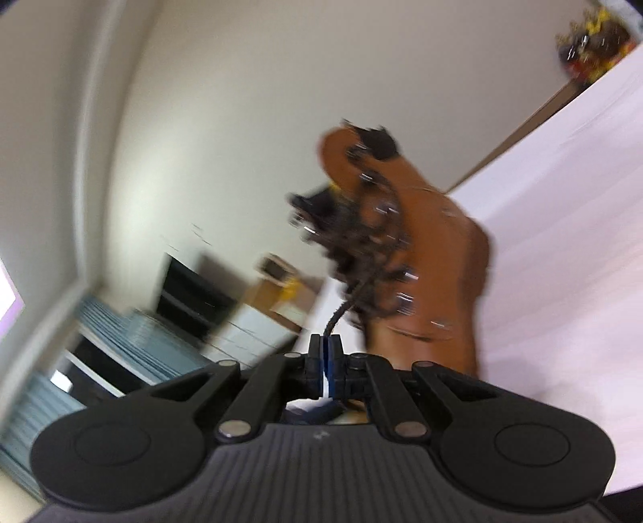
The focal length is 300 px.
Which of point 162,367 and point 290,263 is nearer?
point 290,263

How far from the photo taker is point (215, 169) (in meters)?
1.95

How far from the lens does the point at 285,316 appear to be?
7.404 feet

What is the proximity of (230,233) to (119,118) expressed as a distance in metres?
1.44

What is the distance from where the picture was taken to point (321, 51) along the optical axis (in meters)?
1.32

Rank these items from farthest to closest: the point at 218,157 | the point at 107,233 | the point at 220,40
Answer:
1. the point at 107,233
2. the point at 218,157
3. the point at 220,40

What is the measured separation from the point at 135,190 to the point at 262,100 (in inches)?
58.79

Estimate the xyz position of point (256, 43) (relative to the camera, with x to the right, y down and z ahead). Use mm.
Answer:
(-389, -1365, 1334)

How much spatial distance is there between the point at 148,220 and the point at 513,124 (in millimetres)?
2940

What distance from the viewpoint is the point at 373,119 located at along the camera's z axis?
4.981 ft

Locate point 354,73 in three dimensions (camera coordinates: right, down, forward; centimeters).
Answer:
(17.5, -110.9, 136.5)

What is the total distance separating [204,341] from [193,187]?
5.664 feet

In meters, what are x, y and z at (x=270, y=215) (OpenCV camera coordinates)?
(-0.376, -0.433, 2.094)

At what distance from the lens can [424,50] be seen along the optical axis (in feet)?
3.85

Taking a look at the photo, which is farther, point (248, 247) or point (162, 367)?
point (162, 367)

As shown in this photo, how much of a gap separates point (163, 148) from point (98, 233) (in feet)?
5.06

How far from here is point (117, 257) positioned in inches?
113.59

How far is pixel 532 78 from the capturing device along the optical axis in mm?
1057

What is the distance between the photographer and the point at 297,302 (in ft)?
7.24

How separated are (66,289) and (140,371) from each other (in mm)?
1451

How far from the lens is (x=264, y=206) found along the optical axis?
2056 mm

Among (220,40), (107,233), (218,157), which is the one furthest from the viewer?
(107,233)
